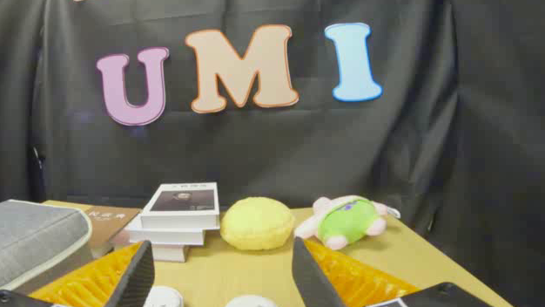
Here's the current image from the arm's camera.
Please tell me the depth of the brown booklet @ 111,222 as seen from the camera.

about 65.6 cm

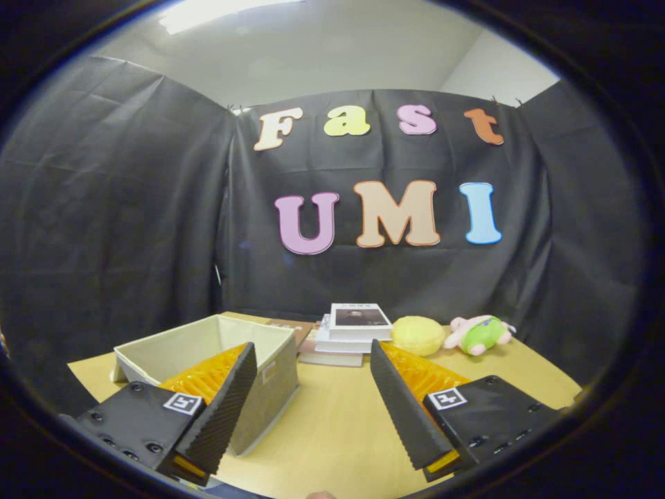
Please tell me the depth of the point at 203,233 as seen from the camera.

about 102.2 cm

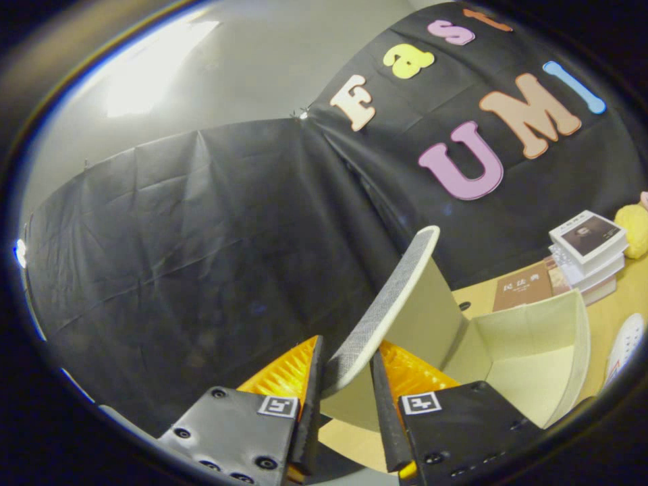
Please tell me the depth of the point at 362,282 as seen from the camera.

about 88.7 cm

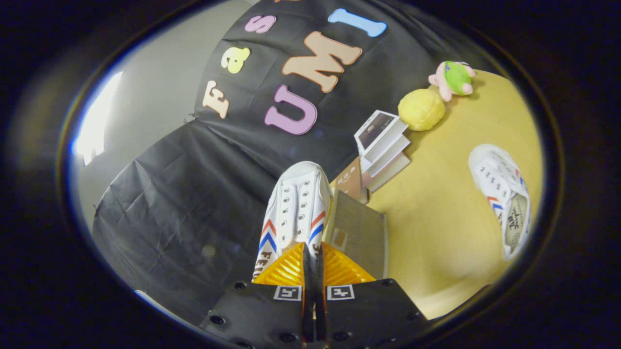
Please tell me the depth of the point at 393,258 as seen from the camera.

about 25.6 cm

